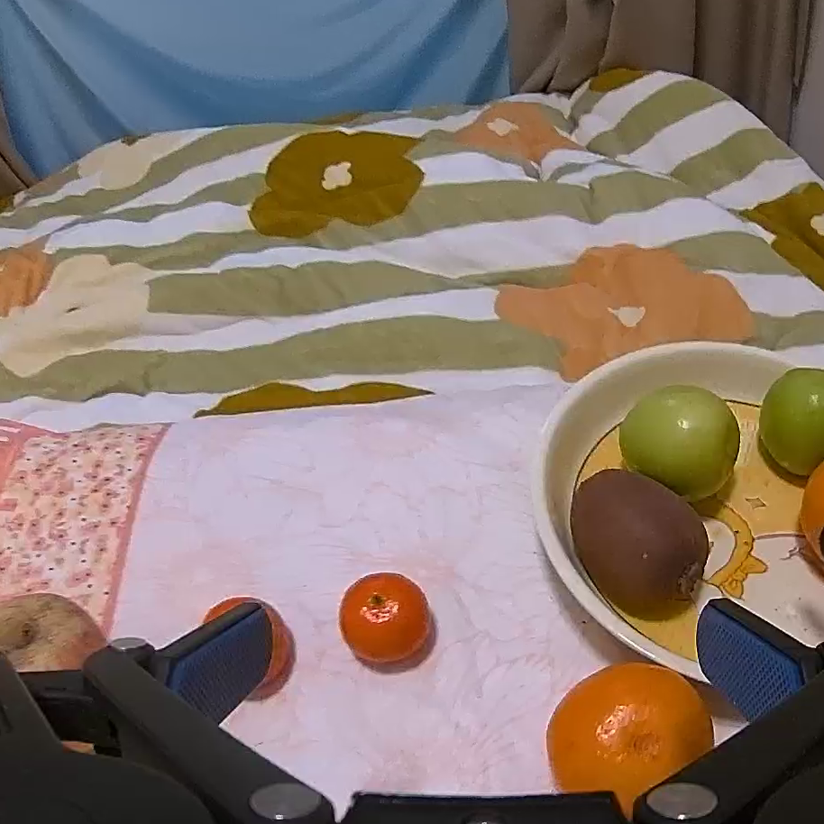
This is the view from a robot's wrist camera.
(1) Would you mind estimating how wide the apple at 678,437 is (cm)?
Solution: ~5.2 centimetres
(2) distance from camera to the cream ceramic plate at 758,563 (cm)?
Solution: ~28.6 centimetres
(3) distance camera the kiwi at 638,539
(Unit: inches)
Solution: ~10.2 inches
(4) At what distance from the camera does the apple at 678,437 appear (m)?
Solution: ~0.282 metres
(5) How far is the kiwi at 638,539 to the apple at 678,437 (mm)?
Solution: ~52 millimetres
